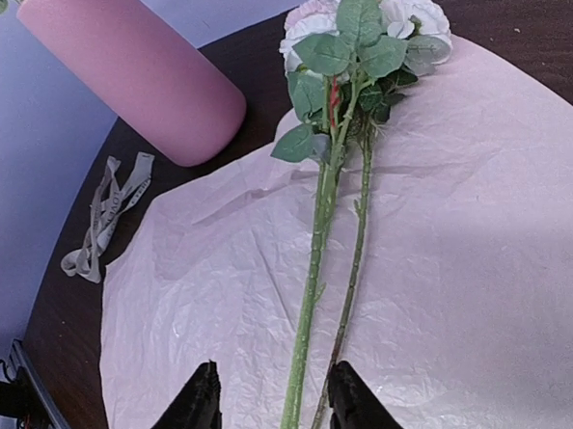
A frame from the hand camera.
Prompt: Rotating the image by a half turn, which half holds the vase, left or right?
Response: right

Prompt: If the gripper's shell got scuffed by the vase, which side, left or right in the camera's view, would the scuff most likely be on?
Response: left

